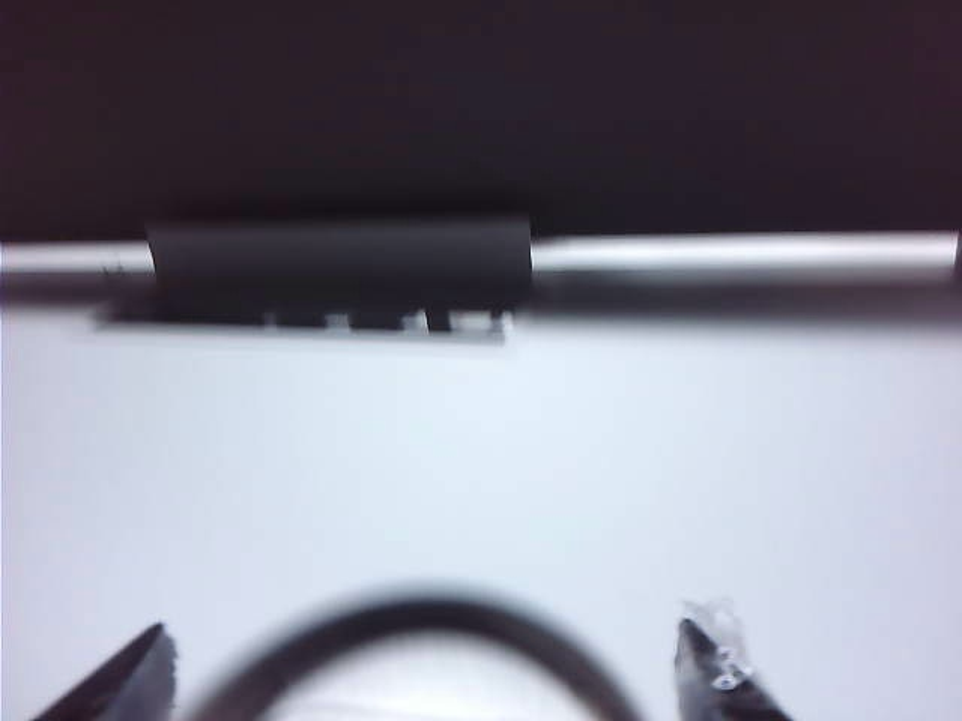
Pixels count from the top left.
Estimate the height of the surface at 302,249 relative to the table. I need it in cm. Approx. 3.7 centimeters
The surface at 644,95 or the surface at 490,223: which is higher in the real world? The surface at 644,95
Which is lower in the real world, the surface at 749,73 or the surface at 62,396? The surface at 62,396
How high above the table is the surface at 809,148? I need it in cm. Approx. 9.1 centimeters
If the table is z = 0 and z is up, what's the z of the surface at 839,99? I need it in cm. Approx. 12.1 centimeters
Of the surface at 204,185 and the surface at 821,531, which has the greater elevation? The surface at 204,185
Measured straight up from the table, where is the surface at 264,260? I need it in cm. Approx. 2.7 centimeters
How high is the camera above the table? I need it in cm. Approx. 21.1 centimeters
